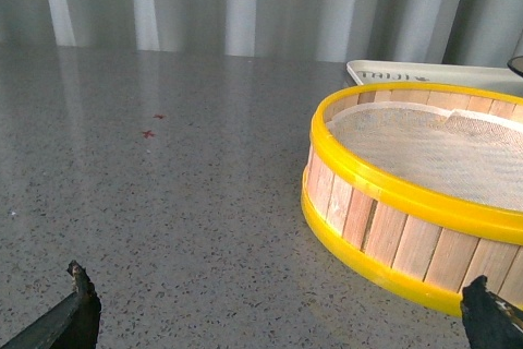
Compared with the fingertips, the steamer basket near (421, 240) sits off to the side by 3 inches right.
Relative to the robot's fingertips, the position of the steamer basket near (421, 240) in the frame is higher.
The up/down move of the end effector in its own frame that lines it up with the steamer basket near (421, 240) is 2 inches down.
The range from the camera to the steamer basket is 9 inches.
